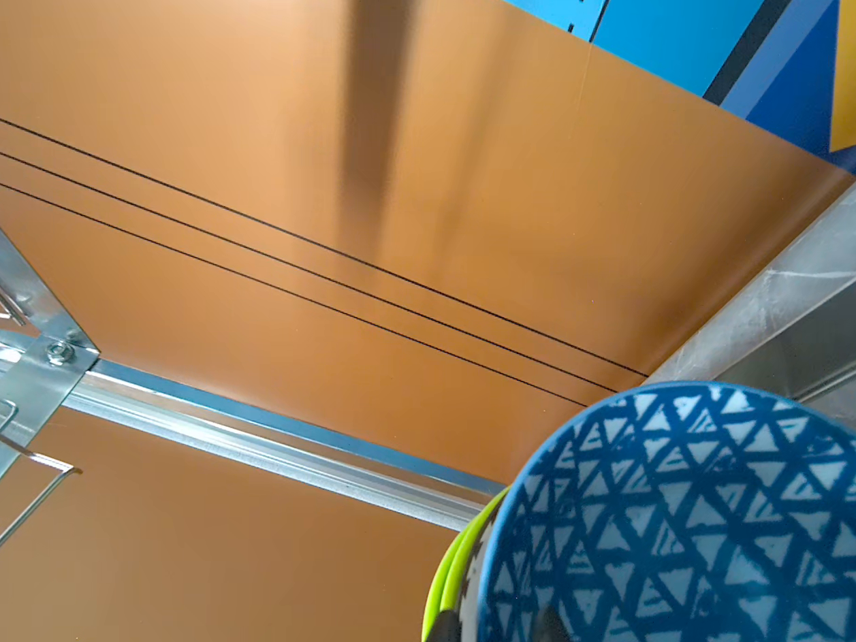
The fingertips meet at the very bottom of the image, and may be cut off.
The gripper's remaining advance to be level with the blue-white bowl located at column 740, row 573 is 0.034 meters.
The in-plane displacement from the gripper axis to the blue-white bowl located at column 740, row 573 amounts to 0.071 meters to the right and 0.022 meters down.
